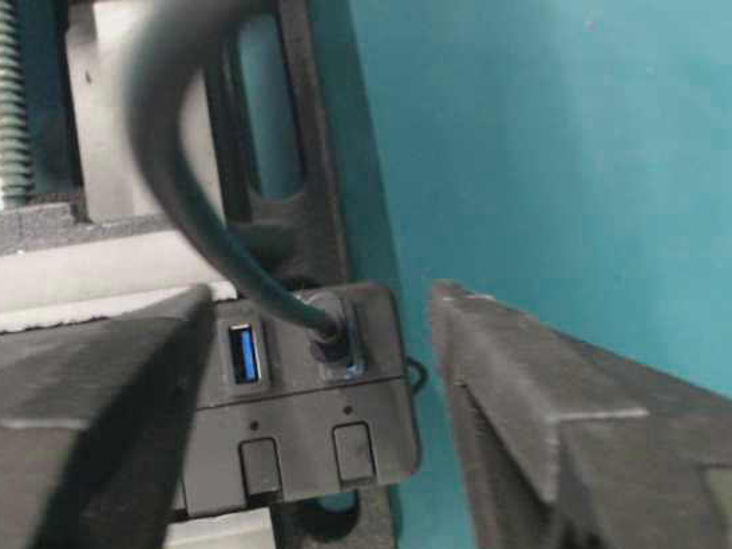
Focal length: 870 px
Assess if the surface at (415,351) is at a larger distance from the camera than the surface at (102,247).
yes
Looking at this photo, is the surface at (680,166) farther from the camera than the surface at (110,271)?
yes
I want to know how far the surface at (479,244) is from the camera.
Around 255 mm.
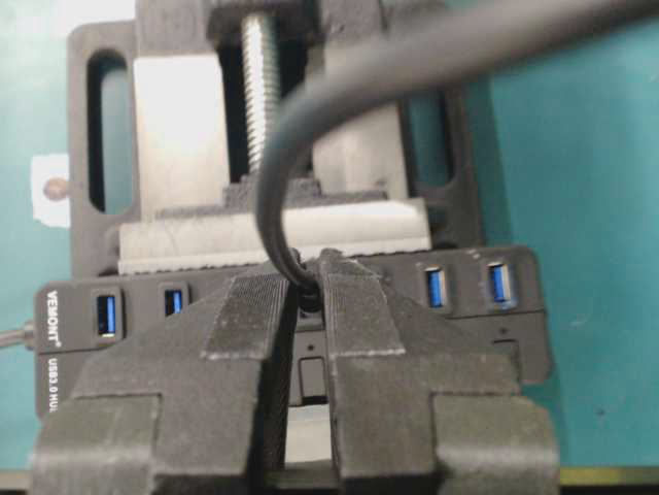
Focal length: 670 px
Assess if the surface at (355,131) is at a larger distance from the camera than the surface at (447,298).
yes
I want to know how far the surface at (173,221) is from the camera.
Around 216 mm.
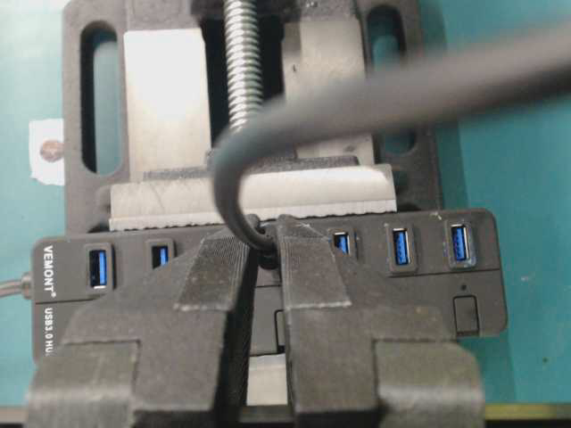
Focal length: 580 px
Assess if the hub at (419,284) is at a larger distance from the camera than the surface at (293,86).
no
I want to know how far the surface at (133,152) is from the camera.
Around 229 mm.
